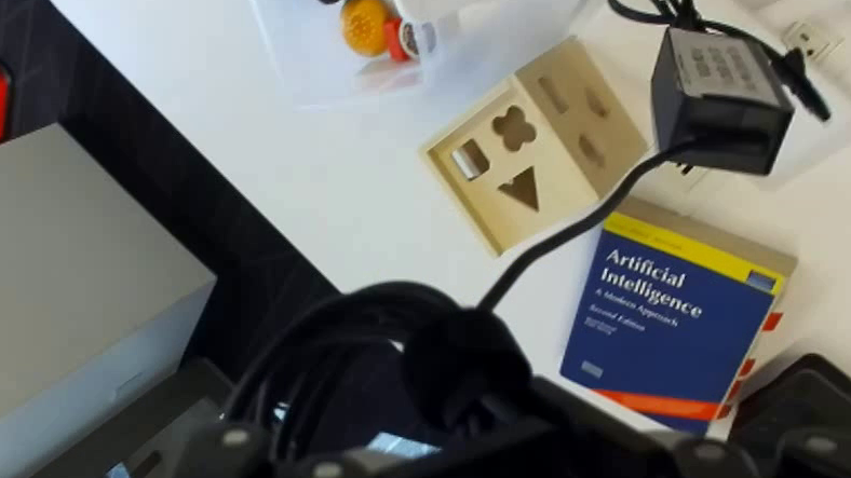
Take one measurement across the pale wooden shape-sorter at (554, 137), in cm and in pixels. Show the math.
Physical span ≈ 18.3 cm
Opposite edges: (460, 203), (615, 96)
Span in pixels = √((615 - 460)² + (203 - 96)²) = 188 px
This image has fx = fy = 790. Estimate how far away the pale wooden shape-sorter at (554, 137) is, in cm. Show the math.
Distance = focal length × physical span / span in pixels = 790 × 18.3 / 188 = 76.9 cm
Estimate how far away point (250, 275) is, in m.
2.44
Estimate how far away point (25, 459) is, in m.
2.27
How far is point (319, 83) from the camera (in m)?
0.92
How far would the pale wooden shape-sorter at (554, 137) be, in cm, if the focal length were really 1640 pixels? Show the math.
Distance = focal length × physical span / span in pixels = 1640 × 18.3 / 188 = 159.6 cm
